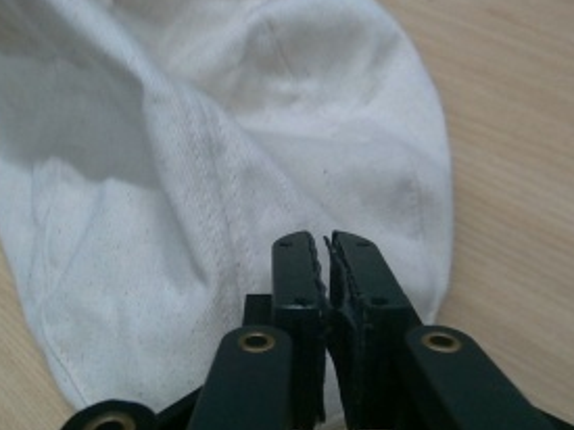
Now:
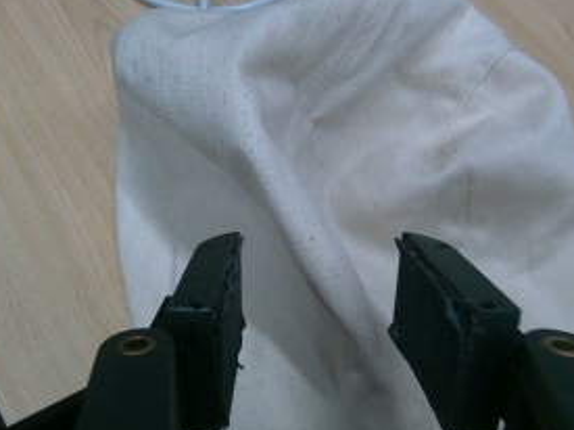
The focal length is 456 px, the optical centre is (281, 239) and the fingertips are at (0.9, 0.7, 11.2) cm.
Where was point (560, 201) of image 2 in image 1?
[364, 35]
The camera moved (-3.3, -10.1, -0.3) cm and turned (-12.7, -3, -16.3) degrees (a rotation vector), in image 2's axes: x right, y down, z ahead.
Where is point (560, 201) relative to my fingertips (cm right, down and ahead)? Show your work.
Same point in image 1: (364, 35)
Lens distortion: small
With the camera's turn undone = (364, 35) rotated by (12.7, 3, 16.3) degrees = (479, -63)
Parallax in y = -63 - 201 = -264 px
Pixels from centre = -63 - 239 = -302 px
Depth = (focal length * move down - pixels from centre * move ahead) / parallax = (456 * (-10.1) - (-302) * (-0.3)) / (-264) = (-4605.6 - 90.6) / (-264) = -4696.2 / (-264) = 17.8 cm
Right of the camera = (x - centre x) * depth / focal length = (560 - 281) * 17.8 / 456 = 10.9 cm
Down from the camera = (y - centre y) * depth / focal length = (201 - 239) * 17.8 / 456 = -1.5 cm
From the fingertips = (right, down, depth) - fingertips = (10.9, -1.5, 17.8) - (0.9, 0.7, 11.2) = (10.0, -2.2, 6.6) cm
Between the fingers? no
